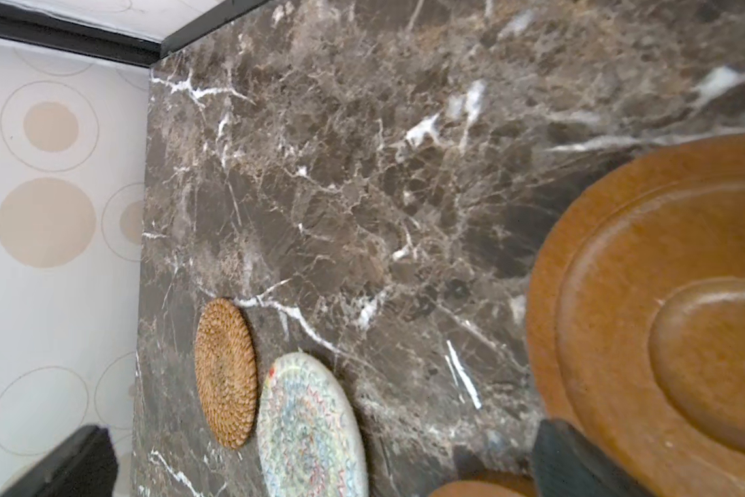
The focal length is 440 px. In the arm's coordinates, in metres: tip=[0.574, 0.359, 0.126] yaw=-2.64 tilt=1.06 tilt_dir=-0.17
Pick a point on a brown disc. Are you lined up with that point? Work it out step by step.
Brown disc: at (222, 339)
Spot straight below the gripper: (540, 374)
Error right in the picture ≈ -0.258 m
Error up in the picture ≈ -0.030 m, ignoring height (the point only appears above the landing spot because of the viewpoint)
Picture right, in the arm's axes = (cos(yaw), sin(yaw)) = (cos(-2.64), sin(-2.64)) = (-0.877, -0.481)
Picture up, in the arm's axes = (-sin(yaw), cos(yaw)) = (0.481, -0.877)
Move = error right × picture right + error up × picture up = -0.258 × (-0.877, -0.481) + (-0.030) × (0.481, -0.877) = (0.212, 0.150) m
New position = tip + move = (0.574, 0.359) + (0.212, 0.150) = (0.786, 0.509) m
Distance to move = √(0.212² + 0.150²) = 0.260 m
Lined up (within 0.02 m)? 0.260 ≥ 0.02, so no
